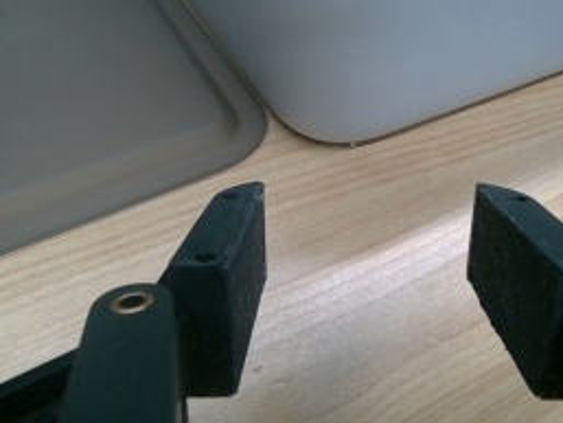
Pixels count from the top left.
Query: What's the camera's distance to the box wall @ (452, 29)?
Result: 150 mm
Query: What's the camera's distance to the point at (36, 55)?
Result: 207 mm
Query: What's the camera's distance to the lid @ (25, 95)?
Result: 192 mm
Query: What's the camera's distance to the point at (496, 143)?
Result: 180 mm
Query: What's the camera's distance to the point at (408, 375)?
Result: 125 mm
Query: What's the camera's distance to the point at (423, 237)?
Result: 153 mm
